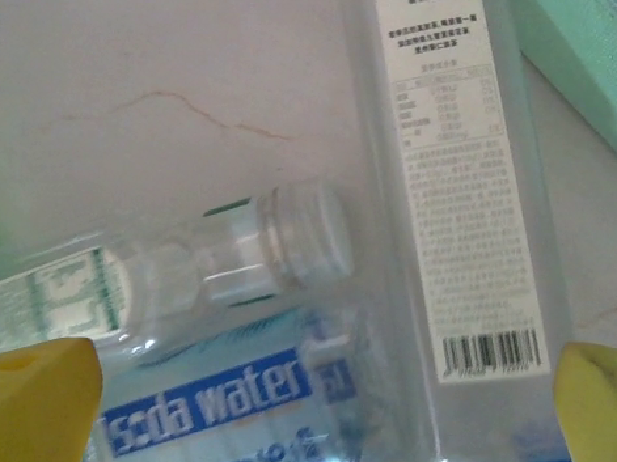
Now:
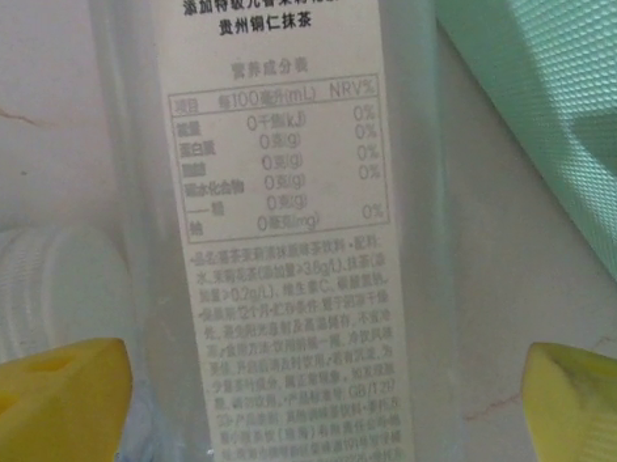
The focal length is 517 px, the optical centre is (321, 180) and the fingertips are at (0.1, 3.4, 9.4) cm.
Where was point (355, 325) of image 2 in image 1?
[491, 187]
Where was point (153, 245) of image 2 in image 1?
[385, 157]
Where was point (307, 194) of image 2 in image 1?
[461, 122]
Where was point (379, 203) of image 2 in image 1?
[497, 124]
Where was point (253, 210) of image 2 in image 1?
[435, 131]
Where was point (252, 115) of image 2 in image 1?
[432, 87]
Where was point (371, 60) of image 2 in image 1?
[487, 58]
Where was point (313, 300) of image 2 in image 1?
[467, 174]
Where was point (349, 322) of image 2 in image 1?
[487, 185]
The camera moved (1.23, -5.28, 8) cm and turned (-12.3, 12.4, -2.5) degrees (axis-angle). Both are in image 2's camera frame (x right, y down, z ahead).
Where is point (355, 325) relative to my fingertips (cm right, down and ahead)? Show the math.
In image 1: (491, 187)
Lens distortion: small
Without the rotation = (491, 187) rotated by (12.3, -12.4, 2.5) degrees = (377, 81)
Disparity in y = 81 - 325 = -244 px
Pixels from centre = 81 - 180 = -99 px
Depth = (focal length * move down - pixels from centre * move ahead) / disparity = (517 * (-5.28) - (-99) * 8) / (-244) = (-2729.76 - (-792)) / (-244) = -1937.76 / (-244) = 7.9 cm
Right of the camera = (x - centre x) * depth / focal length = (355 - 321) * 7.9 / 517 = 0.5 cm
Down from the camera = (y - centre y) * depth / focal length = (325 - 180) * 7.9 / 517 = 2.2 cm
From the fingertips = (right, down, depth) - fingertips = (0.5, 2.2, 7.9) - (0.1, 3.4, 9.4) = (0.4, -1.2, -1.5) cm
If I closed now, would that point be between the fingertips? maybe
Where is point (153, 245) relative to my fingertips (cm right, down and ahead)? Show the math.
In image 1: (385, 157)
Lens distortion: small
Without the rotation = (385, 157) rotated by (12.3, -12.4, 2.5) degrees = (276, 43)
Disparity in y = 43 - 245 = -202 px
Pixels from centre = 43 - 180 = -137 px
Depth = (focal length * move down - pixels from centre * move ahead) / disparity = (517 * (-5.28) - (-137) * 8) / (-202) = (-2729.76 - (-1096)) / (-202) = -1633.76 / (-202) = 8.1 cm
Right of the camera = (x - centre x) * depth / focal length = (153 - 321) * 8.1 / 517 = -2.6 cm
Down from the camera = (y - centre y) * depth / focal length = (245 - 180) * 8.1 / 517 = 1.0 cm
From the fingertips = (right, down, depth) - fingertips = (-2.6, 1.0, 8.1) - (0.1, 3.4, 9.4) = (-2.7, -2.4, -1.3) cm
If I closed now, would that point be between the fingertips? no
